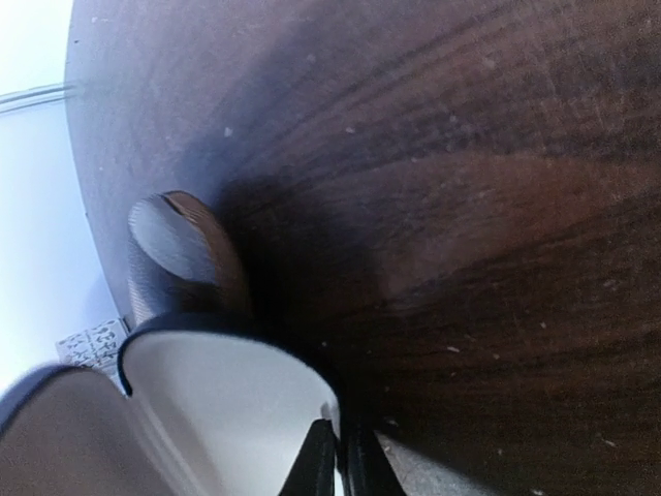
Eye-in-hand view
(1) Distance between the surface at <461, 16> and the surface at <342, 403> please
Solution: Roughly 0.096 meters.
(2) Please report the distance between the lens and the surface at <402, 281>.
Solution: Roughly 0.073 meters.
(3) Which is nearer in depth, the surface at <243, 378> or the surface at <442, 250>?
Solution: The surface at <442, 250>.
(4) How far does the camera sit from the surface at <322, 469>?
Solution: Roughly 0.066 meters.
